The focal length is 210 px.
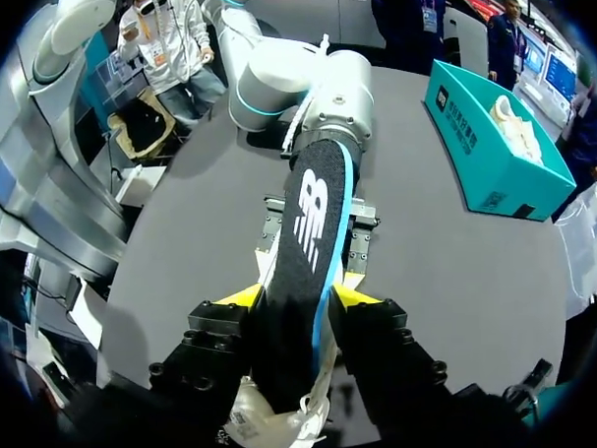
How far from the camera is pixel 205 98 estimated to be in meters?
0.991

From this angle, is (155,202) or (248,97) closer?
(248,97)

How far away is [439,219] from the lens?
0.896 feet

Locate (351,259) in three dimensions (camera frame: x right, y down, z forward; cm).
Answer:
(5.5, 3.7, 21.0)

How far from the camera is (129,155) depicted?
3.897 ft

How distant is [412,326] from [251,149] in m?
0.405

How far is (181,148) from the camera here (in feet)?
1.403

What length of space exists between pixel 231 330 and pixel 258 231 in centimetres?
22.5

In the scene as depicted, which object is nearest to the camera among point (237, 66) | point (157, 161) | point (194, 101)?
point (237, 66)

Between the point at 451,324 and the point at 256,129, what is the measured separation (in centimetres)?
44.6

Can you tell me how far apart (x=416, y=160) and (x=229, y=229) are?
35.2cm

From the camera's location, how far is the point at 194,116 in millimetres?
1083

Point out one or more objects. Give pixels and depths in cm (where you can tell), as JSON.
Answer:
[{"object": "insole", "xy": [308, 229], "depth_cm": 11.9}, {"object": "laces", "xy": [319, 401]}]

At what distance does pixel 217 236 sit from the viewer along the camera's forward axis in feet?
0.984

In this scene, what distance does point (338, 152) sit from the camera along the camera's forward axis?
4.29 inches

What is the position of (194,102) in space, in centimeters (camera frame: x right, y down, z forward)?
(-65.2, -74.0, 101.9)

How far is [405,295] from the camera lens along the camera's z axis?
0.754 feet
